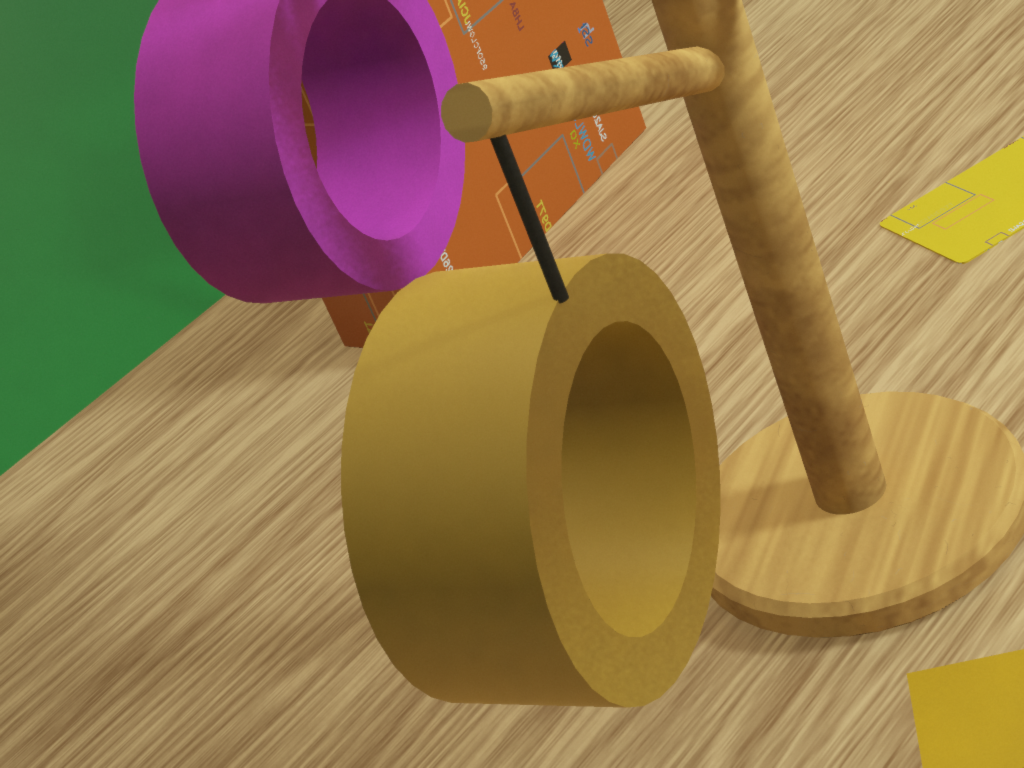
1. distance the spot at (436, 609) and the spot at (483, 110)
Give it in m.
The spot at (483, 110) lies at a distance from the spot at (436, 609) of about 0.113 metres.
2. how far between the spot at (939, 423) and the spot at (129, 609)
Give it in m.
Between the spot at (939, 423) and the spot at (129, 609), the distance is 0.307 metres.
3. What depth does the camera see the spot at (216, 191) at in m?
The spot at (216, 191) appears at a camera distance of 0.515 metres.
